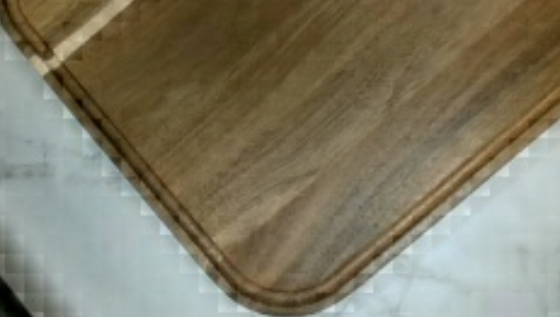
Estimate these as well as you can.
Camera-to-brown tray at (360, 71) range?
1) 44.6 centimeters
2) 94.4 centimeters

1

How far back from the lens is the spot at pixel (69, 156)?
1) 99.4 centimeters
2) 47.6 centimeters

2

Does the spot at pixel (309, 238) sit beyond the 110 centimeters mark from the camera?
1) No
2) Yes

1

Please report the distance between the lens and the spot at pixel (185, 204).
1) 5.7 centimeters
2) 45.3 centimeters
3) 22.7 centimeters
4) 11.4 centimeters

2

